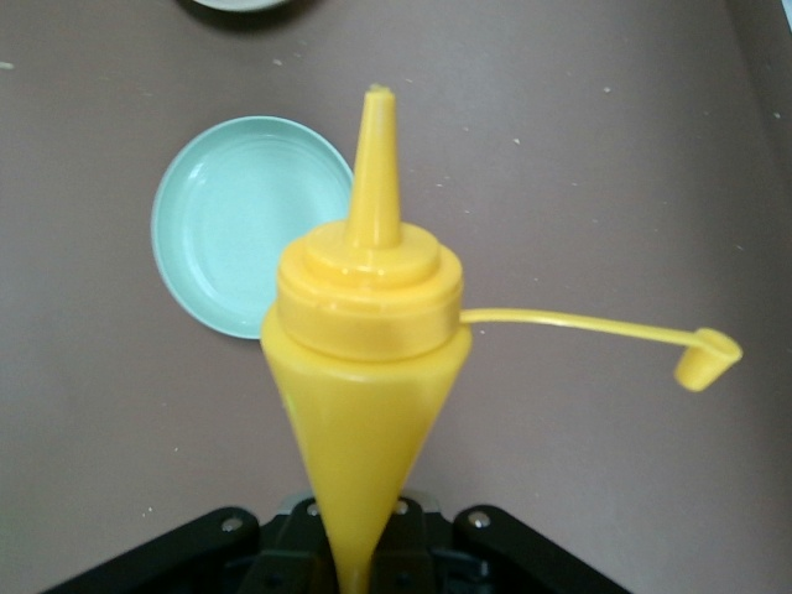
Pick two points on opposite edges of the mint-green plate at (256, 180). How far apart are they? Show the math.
Physical size ≈ 19.5 cm
Edge pixels: (178, 301), (304, 126)
Size in the image = √((304 − 178)² + (301 − 126)²) = 216 px
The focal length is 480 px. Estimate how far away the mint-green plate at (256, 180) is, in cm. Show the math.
Depth = focal length × physical size / size in the image = 480 × 19.5 / 216 = 43.3 cm
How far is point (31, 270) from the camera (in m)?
0.483
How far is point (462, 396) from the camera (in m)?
0.435
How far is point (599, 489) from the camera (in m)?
0.421
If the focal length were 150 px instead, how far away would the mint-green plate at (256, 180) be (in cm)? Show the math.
Depth = focal length × physical size / size in the image = 150 × 19.5 / 216 = 13.5 cm
